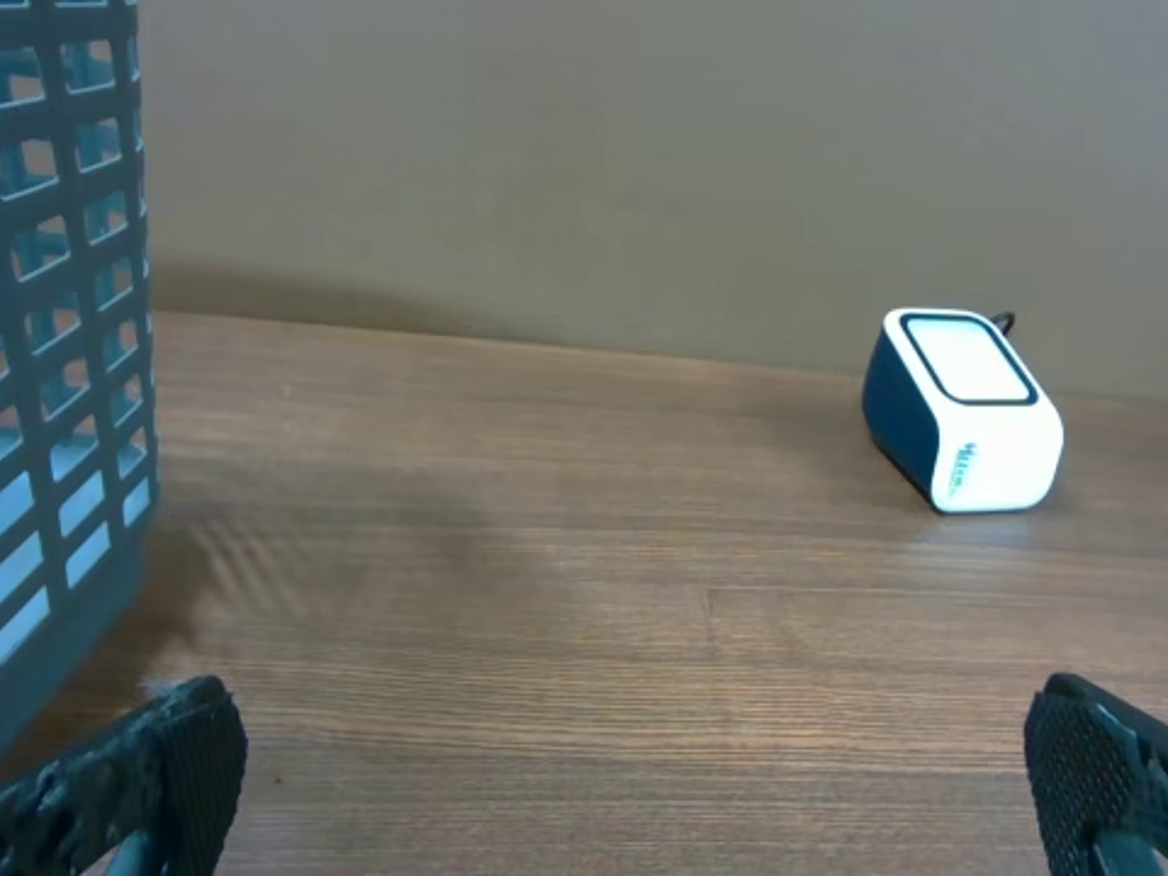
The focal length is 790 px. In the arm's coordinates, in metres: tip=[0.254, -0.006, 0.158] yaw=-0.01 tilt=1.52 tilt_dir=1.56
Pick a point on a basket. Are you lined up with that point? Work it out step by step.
Basket: at (8, 390)
Spot straight below the gripper: below the image
Offset right in the image: about -0.173 m
Offset up in the image: about 0.129 m
Image right, in the arm's axes = (cos(yaw), sin(yaw)) = (cos(-0.01), sin(-0.01)) = (1.000, -0.010)
Image up, in the arm's axes = (-sin(yaw), cos(yaw)) = (0.010, 1.000)
Move = offset right * image right + offset up * image up = -0.173 * (1.000, -0.010) + 0.129 * (0.010, 1.000) = (-0.172, 0.131) m
New position = tip + move = (0.254, -0.006) + (-0.172, 0.131) = (0.082, 0.125) m
Distance to move = sqrt((-0.172)^2 + 0.131^2) = 0.216 m
Lined up (within 0.02 m)? 0.216 >= 0.02, so no
